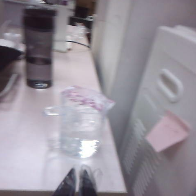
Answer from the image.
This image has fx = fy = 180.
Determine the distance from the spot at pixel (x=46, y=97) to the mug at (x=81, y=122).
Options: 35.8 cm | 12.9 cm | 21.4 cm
21.4 cm

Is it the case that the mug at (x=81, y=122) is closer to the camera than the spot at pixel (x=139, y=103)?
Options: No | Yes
Yes

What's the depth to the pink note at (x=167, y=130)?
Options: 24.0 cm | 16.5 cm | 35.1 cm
35.1 cm

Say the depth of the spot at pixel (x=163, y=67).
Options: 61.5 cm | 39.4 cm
39.4 cm

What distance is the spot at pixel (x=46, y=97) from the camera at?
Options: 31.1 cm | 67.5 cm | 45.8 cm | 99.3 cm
45.8 cm

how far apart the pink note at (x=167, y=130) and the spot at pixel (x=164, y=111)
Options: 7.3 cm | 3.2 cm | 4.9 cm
4.9 cm

